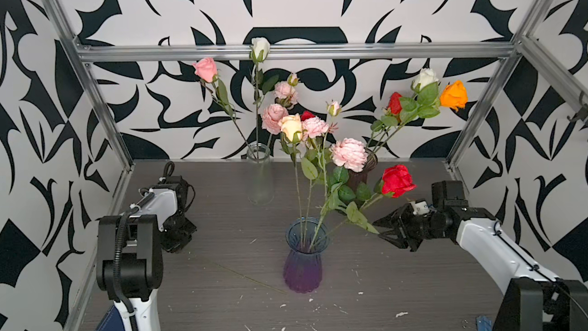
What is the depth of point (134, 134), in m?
1.20
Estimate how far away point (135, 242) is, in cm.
57.0
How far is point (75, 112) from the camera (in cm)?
98.0
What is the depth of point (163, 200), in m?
0.71
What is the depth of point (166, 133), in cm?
119.7
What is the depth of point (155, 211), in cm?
66.2
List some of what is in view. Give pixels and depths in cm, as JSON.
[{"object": "pink rose single stem", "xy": [219, 90], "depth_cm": 89.1}, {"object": "clear glass vase", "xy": [259, 170], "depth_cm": 104.7}]
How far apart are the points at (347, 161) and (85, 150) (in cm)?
80.6
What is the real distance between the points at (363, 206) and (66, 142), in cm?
80.7
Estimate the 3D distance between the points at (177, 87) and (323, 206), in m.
0.61
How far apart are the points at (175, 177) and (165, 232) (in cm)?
14.5
